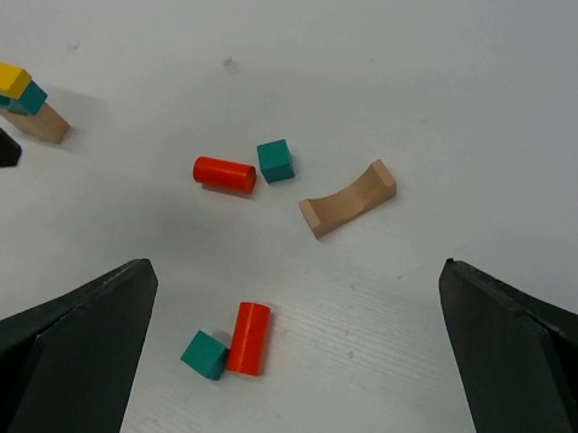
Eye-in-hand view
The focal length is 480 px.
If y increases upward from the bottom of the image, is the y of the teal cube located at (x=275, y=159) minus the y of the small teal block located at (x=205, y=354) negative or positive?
positive
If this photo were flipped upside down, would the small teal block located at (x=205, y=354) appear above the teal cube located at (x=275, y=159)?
yes
